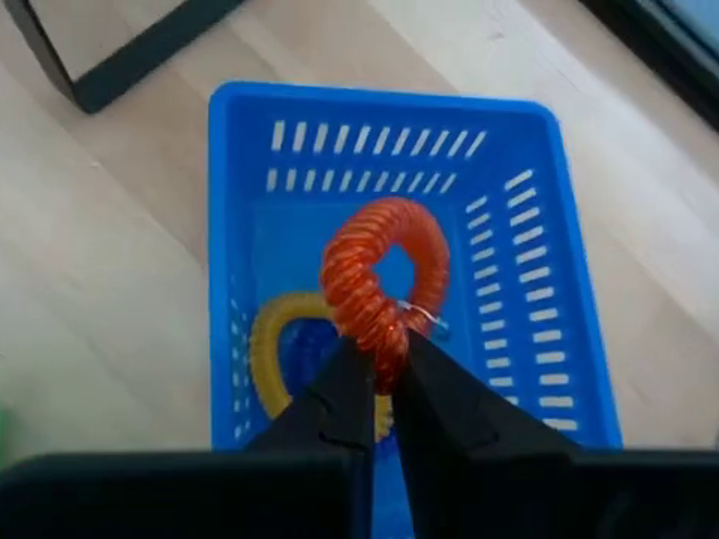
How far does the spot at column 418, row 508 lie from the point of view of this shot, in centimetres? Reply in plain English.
Looking through the camera, the spot at column 418, row 508 is about 8 centimetres away.
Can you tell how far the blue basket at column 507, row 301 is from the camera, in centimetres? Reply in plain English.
The blue basket at column 507, row 301 is at a depth of 19 centimetres.
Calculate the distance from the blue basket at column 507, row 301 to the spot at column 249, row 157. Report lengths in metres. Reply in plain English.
A straight line from the blue basket at column 507, row 301 to the spot at column 249, row 157 would be 0.11 metres long.
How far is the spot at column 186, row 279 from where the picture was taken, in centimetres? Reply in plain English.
From the viewpoint of this photo, the spot at column 186, row 279 is 18 centimetres away.
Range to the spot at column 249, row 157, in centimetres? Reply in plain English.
The estimated depth of the spot at column 249, row 157 from the camera is 17 centimetres.
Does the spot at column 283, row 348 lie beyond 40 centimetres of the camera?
no
